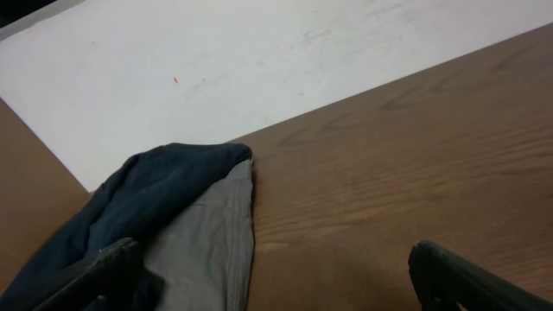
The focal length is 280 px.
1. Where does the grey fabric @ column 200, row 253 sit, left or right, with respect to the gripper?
Left, as far as I can tell.
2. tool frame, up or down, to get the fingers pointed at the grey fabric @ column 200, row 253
The gripper should go down.
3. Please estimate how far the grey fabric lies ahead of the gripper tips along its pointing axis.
About 14.9 cm, forward only.
